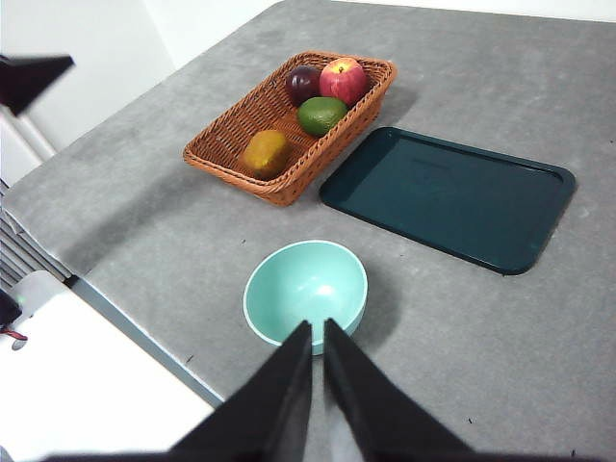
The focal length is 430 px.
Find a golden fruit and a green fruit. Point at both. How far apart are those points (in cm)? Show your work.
Golden fruit: pixel (267, 150), depth ≈ 57.5 cm
Green fruit: pixel (321, 115), depth ≈ 59.8 cm
Difference in the image plane ≈ 9.0 cm
Depth difference = 59.8 - 57.5 = 2.3 cm
Distance = √(difference in the image plane² + depth difference²) = √(9.0² + 2.3²) = 9.3 cm
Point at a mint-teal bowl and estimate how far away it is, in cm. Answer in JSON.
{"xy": [307, 286], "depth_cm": 45.7}
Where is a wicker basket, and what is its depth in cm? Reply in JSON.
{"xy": [231, 160], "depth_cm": 65.2}
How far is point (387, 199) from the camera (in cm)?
53.3
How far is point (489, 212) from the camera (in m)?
0.484
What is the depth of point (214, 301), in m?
0.494
